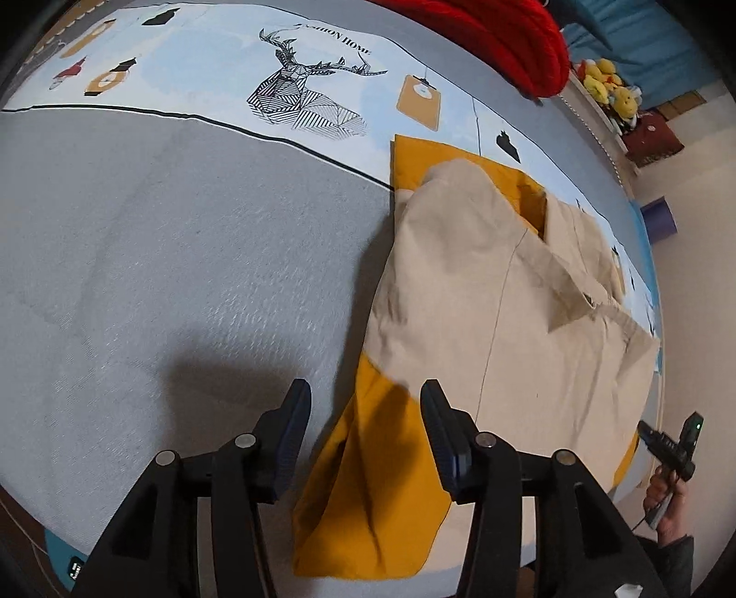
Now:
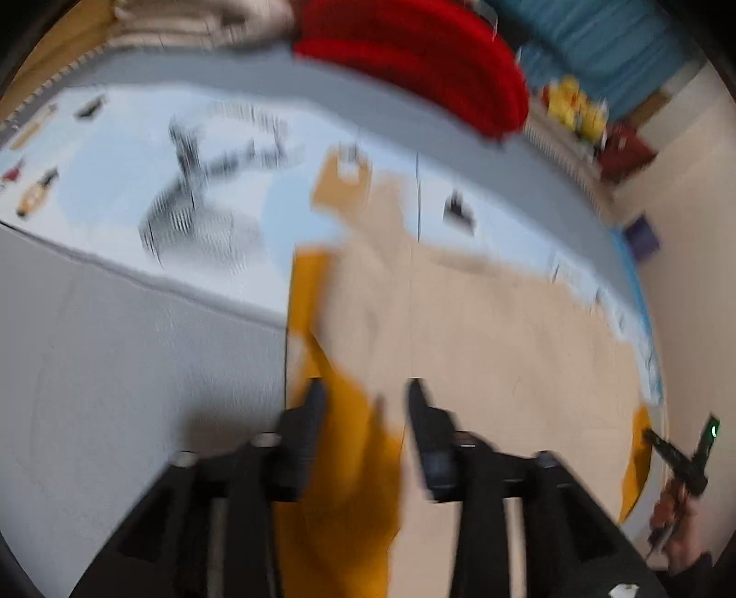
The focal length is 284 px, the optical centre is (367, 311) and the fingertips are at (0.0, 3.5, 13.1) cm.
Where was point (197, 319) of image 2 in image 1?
[311, 167]
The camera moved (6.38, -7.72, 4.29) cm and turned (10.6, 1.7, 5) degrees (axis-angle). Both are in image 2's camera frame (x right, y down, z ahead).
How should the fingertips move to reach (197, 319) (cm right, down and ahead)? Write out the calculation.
In image 1: (311, 167)
Lens distortion: too large to triangulate
Depth ≈ 17.8 cm
Right of the camera ≈ -12.2 cm
Down from the camera ≈ 0.6 cm
From the fingertips = (right, down, depth) − fingertips = (-12.2, 0.6, 17.8) − (0.0, 3.5, 13.1) = (-12.2, -2.9, 4.7) cm
Would closing now pinch that exact spot? no
